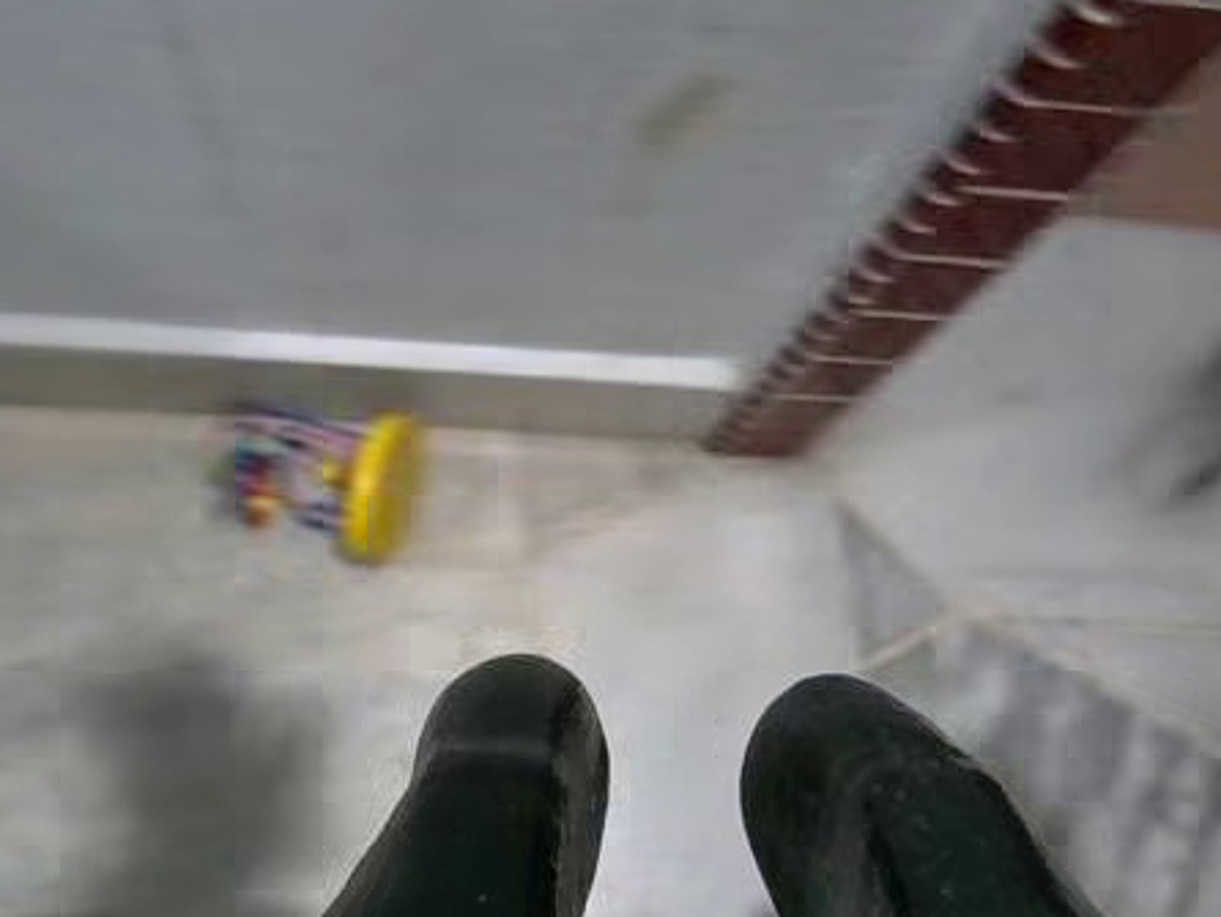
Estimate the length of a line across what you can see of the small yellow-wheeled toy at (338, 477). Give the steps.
Real span ≈ 11.2 cm
Opposite edges: (231, 452), (415, 496)
Apparent span = √((415 - 231)² + (496 - 452)²) = 189 px
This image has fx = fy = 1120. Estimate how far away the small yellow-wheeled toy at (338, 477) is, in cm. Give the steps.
Distance = focal length × real span / apparent span = 1120 × 11.2 / 189 = 66.4 cm
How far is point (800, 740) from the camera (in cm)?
9.2
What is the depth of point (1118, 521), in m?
0.807
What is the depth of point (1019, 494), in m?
0.790
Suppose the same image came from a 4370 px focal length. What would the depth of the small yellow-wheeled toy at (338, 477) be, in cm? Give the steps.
Distance = focal length × real span / apparent span = 4370 × 11.2 / 189 = 259.0 cm
